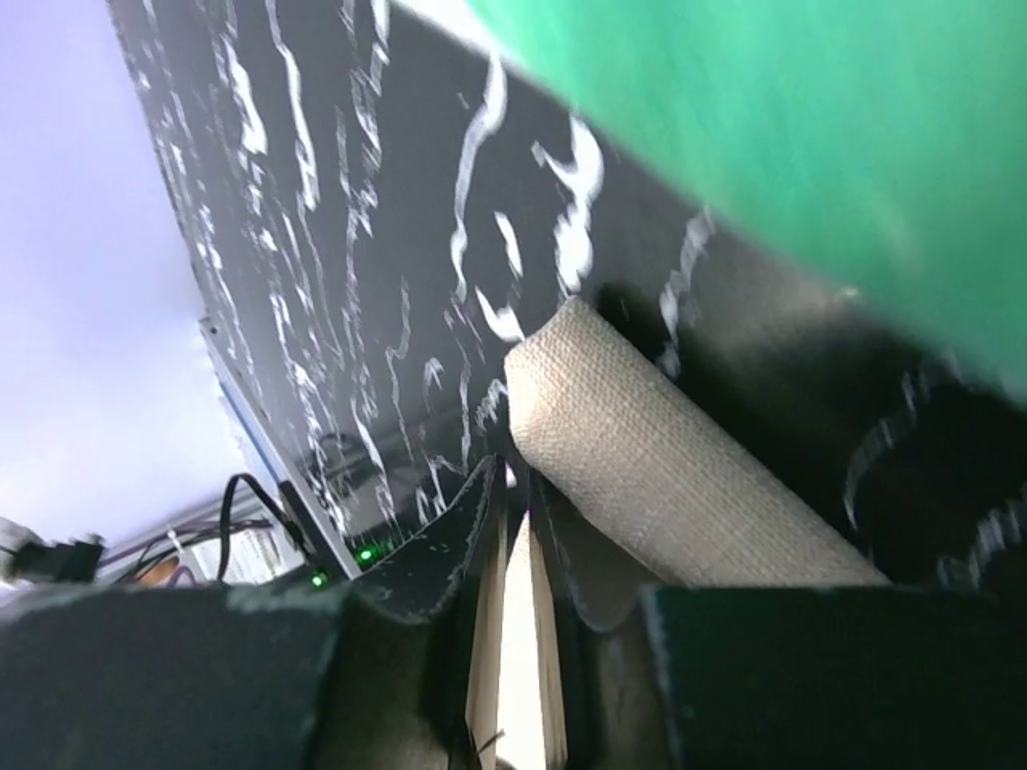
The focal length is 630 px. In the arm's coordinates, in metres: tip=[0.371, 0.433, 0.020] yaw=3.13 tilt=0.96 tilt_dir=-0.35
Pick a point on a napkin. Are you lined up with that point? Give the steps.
Napkin: at (642, 466)
Where the gripper would land if lowered straight down: (539, 460)
Offset right in the picture ≈ 0.042 m
Offset up in the picture ≈ 0.033 m
Picture right, in the arm's axes = (cos(yaw), sin(yaw)) = (cos(3.13), sin(3.13)) = (-1.000, 0.012)
Picture up, in the arm's axes = (-sin(yaw), cos(yaw)) = (-0.012, -1.000)
Move = offset right × picture right + offset up × picture up = 0.042 × (-1.000, 0.012) + 0.033 × (-0.012, -1.000) = (-0.042, -0.032) m
Target = tip + move = (0.371, 0.433) + (-0.042, -0.032) = (0.329, 0.401) m
Length of the move = √((-0.042)² + (-0.032)²) = 0.053 m
Lined up (within 0.02 m)? 0.053 ≥ 0.02, so no
